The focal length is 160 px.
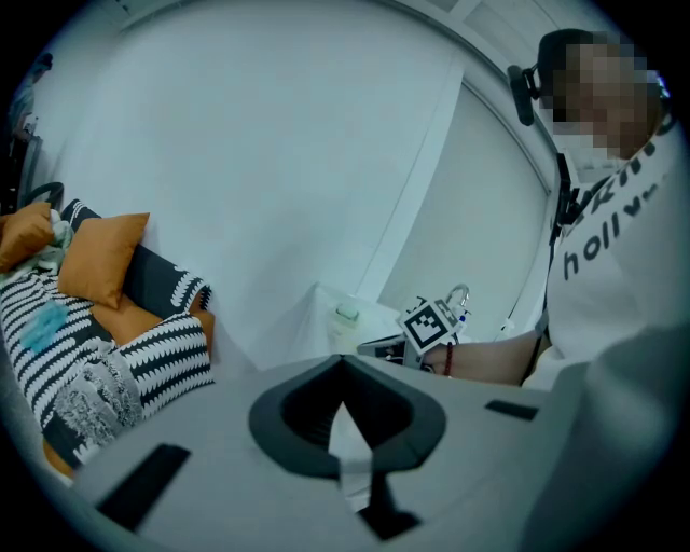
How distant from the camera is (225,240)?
499 millimetres

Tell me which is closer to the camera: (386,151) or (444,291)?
(386,151)

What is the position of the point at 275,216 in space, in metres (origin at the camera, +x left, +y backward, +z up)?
(0.230, -0.510, 0.203)

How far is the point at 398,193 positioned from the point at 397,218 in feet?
0.312

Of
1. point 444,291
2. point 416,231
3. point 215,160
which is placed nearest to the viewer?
point 215,160

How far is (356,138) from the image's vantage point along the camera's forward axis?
489mm

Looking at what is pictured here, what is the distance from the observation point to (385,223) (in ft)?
1.881

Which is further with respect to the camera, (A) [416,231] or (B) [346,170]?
(A) [416,231]

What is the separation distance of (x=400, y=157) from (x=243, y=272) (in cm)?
72.7

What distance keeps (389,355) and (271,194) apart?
577mm

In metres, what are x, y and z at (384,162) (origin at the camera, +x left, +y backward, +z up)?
(-0.151, -0.522, 0.421)

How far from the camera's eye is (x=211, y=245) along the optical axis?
492 millimetres

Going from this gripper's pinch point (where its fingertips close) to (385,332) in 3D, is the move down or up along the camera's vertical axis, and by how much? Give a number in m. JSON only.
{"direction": "down", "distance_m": 0.141}

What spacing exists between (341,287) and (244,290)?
36.2 cm

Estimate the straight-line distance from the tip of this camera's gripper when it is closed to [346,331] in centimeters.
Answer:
32.9

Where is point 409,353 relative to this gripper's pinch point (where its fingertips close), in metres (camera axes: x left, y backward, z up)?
(-0.096, -0.123, -0.069)

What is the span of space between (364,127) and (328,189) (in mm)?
291

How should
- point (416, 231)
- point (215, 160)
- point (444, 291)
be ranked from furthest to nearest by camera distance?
point (444, 291), point (416, 231), point (215, 160)

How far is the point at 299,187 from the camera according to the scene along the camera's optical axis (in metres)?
0.501

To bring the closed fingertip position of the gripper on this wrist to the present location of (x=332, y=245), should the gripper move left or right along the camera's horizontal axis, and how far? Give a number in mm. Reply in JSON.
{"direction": "left", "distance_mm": 46}

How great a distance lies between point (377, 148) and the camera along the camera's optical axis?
50.7 cm

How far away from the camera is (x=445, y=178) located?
73.9cm

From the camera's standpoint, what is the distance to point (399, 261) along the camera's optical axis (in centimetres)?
80.3

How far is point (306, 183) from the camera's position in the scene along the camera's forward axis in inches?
19.79

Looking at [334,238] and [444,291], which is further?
[444,291]

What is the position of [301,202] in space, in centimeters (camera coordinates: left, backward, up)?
(14.2, -51.4, 25.0)

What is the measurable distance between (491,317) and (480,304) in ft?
0.878
